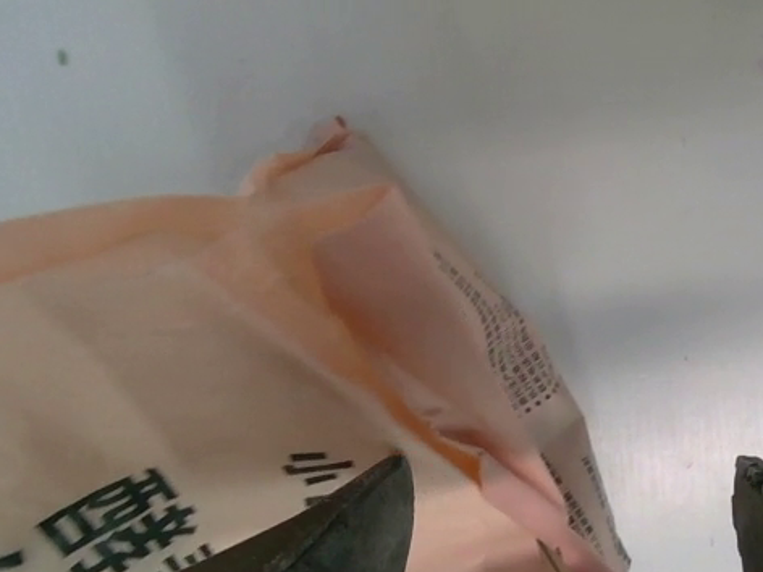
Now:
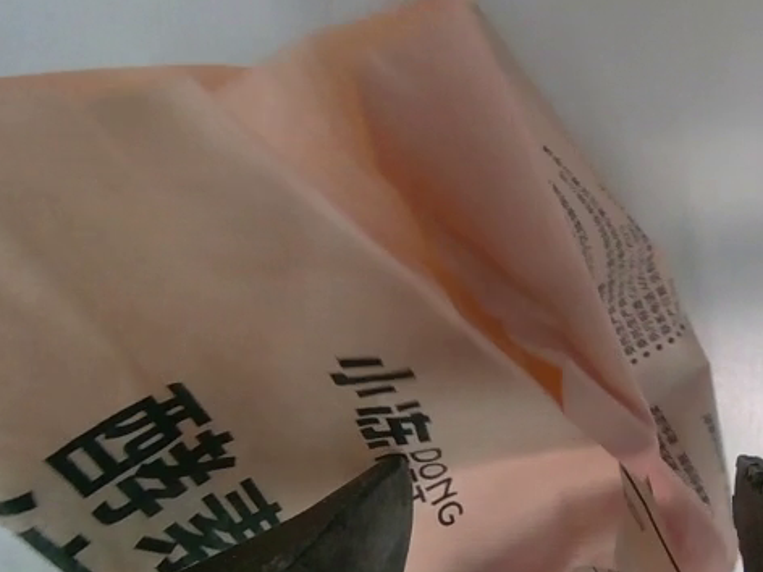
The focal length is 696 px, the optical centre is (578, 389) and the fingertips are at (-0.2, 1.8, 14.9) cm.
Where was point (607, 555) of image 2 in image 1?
out of view
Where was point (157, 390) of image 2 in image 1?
[135, 472]
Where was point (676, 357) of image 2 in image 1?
[555, 412]
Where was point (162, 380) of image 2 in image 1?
[141, 465]
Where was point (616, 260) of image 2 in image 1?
[493, 333]
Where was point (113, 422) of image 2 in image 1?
[96, 496]
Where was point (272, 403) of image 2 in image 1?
[230, 485]
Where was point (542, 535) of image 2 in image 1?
out of view
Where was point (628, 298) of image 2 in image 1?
[507, 364]
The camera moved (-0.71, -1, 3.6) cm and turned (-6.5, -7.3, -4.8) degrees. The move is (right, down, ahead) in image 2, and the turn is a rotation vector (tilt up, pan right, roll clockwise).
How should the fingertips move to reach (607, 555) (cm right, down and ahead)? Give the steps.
Match in image 1: out of view, so can't triangulate
Depth by eye ~ 20.5 cm
Right of the camera = (x - centre x) * depth / focal length = (607 - 578) * 20.5 / 696 = 0.9 cm
Down from the camera = (y - centre y) * depth / focal length = (555 - 389) * 20.5 / 696 = 4.9 cm
From the fingertips = (right, down, depth) - fingertips = (0.9, 4.9, 20.5) - (-0.2, 1.8, 14.9) = (1.1, 3.1, 5.6) cm
If I closed now, would that point be between the fingertips? no
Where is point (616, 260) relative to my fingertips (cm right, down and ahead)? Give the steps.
Match in image 1: (493, 333)
Lens distortion: small
Without the rotation = (493, 333) rotated by (6.5, 7.3, 4.8) degrees = (590, 250)
Disparity in x = 590 - 616 = -26 px
Pixels from centre = 590 - 578 = 12 px
Depth = (focal length * move right - pixels from centre * move ahead) / disparity = (696 * (-0.71) - 12 * 3.6) / (-26) = (-494.16 - 43.2) / (-26) = -537.36 / (-26) = 20.7 cm
Right of the camera = (x - centre x) * depth / focal length = (616 - 578) * 20.7 / 696 = 1.1 cm
Down from the camera = (y - centre y) * depth / focal length = (260 - 389) * 20.7 / 696 = -3.8 cm
From the fingertips = (right, down, depth) - fingertips = (1.1, -3.8, 20.7) - (-0.2, 1.8, 14.9) = (1.3, -5.6, 5.8) cm
If I closed now, would that point be between the fingertips? no
